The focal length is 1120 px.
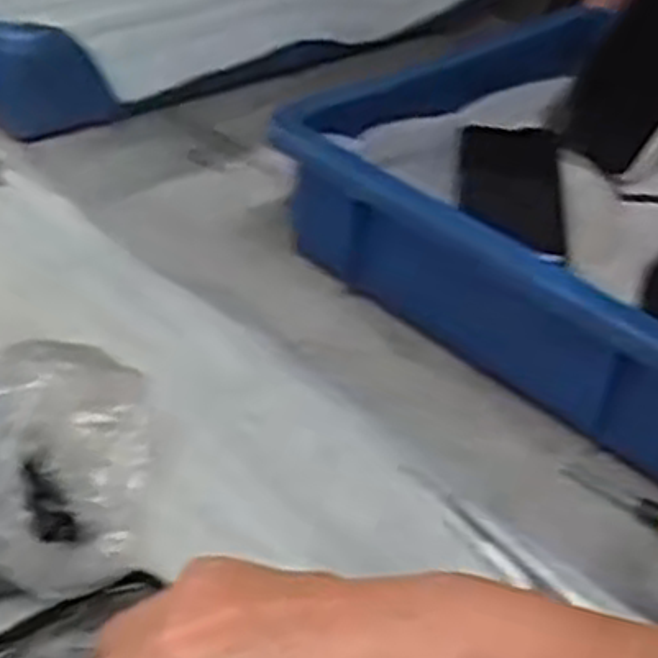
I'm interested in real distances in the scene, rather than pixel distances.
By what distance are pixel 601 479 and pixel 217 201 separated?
27.2 cm

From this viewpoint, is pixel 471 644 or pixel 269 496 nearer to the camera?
pixel 471 644

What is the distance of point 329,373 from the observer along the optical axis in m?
0.522

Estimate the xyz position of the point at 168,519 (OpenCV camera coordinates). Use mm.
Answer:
(-61, 73, 424)

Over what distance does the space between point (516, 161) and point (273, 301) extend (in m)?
0.165

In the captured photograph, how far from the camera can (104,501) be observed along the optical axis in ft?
1.366

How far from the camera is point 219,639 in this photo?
30.5 centimetres

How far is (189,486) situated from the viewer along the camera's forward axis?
0.437 m

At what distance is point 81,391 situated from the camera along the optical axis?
1.427 feet

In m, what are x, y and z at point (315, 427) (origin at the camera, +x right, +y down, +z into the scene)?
(-0.006, 0.042, 0.482)

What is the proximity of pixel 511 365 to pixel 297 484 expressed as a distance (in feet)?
0.393

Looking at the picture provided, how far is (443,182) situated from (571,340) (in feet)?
0.599

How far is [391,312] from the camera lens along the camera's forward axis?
569 mm

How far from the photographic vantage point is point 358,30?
68.3cm

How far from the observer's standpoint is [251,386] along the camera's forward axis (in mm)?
488

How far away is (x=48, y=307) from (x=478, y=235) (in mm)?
195

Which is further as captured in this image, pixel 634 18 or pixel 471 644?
pixel 634 18

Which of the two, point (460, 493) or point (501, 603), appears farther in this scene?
point (460, 493)

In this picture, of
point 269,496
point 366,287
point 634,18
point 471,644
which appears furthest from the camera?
point 634,18

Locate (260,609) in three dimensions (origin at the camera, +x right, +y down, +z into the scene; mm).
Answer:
(-19, 79, 312)

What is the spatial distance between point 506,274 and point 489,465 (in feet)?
0.268

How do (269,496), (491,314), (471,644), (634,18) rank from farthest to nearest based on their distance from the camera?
1. (634,18)
2. (491,314)
3. (269,496)
4. (471,644)

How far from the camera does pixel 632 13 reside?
2.262ft
